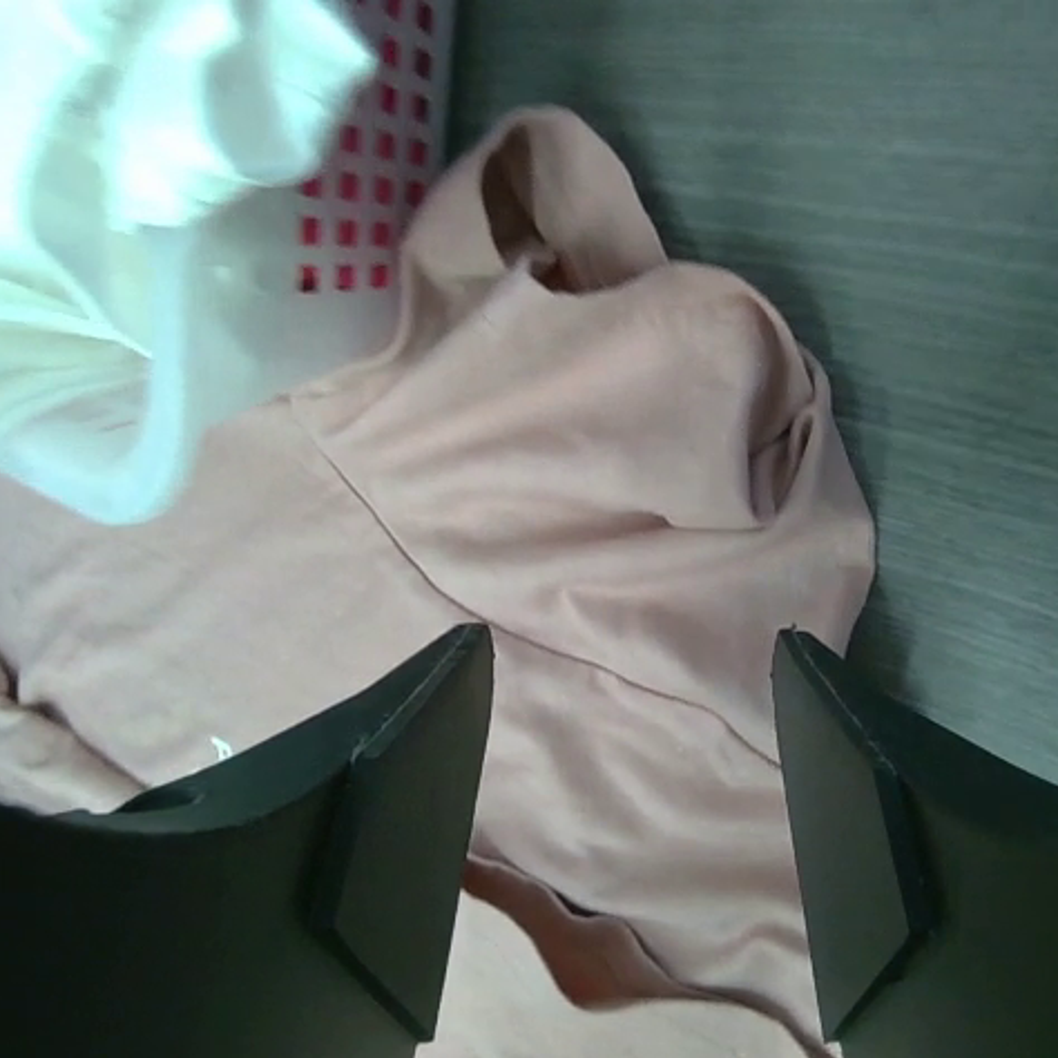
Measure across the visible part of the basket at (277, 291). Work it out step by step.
True size ≈ 14.2 cm
Edges: (80, 512), (450, 70)
Apparent size = √((450 − 80)² + (512 − 70)²) = 576 px
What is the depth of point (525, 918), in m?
0.267
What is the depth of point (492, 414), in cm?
24.9
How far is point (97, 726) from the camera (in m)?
0.448
